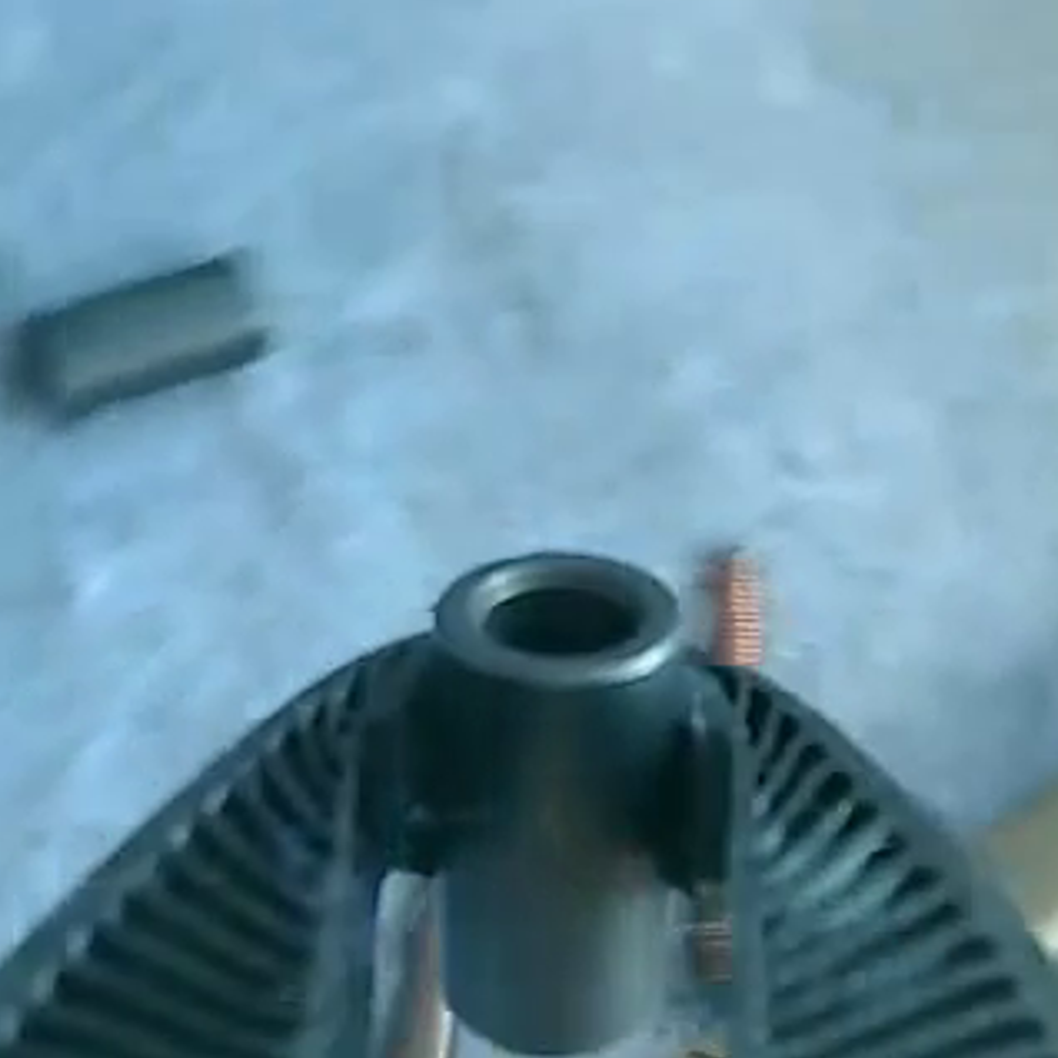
the dark metal sleeve at (151, 334)_width (mm): 17
the dark metal sleeve at (151, 334) overall length (mm): 37
